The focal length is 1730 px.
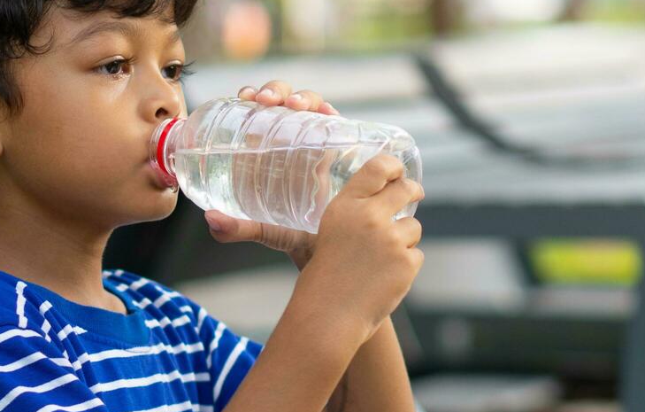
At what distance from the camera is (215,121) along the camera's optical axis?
1921 mm

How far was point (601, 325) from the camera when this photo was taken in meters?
6.09

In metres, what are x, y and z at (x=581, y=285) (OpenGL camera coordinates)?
(1.03, -0.32, -6.88)

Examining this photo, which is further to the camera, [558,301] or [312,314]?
[558,301]

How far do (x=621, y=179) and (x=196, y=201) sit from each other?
276cm

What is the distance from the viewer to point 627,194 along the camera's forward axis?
3.98 meters

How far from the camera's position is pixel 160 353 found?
1.92m

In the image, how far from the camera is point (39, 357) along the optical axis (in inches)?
65.3

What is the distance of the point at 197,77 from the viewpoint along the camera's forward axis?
13.9 ft

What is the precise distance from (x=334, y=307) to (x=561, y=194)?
8.65 feet

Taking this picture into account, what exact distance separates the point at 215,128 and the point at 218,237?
12 cm

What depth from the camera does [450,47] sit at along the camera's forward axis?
6343mm

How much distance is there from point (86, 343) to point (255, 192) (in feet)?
1.08

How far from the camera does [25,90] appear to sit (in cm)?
177

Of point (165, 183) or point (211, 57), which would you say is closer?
point (165, 183)

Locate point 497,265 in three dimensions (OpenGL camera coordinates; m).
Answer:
(0.72, -0.24, -7.09)

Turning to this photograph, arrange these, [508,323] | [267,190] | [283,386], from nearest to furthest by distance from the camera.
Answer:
[283,386]
[267,190]
[508,323]

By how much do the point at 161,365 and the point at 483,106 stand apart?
4.26m

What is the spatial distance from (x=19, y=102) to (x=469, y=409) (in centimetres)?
379

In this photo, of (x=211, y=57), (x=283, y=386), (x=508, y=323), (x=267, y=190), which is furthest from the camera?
(x=211, y=57)

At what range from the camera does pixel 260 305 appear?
5.53 metres

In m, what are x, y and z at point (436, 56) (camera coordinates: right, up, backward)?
(0.40, 0.53, -6.11)

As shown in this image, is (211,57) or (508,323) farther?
(211,57)
